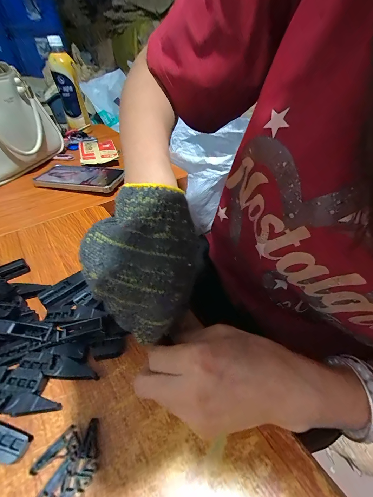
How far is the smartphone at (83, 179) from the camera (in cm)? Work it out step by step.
Edges: (40, 175), (122, 182)
Real size across the line of sight ≈ 16.3 cm
Size in pixels = √((122 - 40)² + (182 - 175)²) = 82 px
Focal length ≈ 220 px
Depth = focal length · real size / size in pixels = 220 · 16.3 / 82 = 43.7 cm
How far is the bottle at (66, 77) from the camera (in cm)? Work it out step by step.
Edges: (51, 35), (83, 129)
Real size across the line of sight ≈ 28.4 cm
Size in pixels = √((83 - 51)² + (129 - 35)²) = 99 px
Depth = focal length · real size / size in pixels = 220 · 28.4 / 99 = 63.1 cm
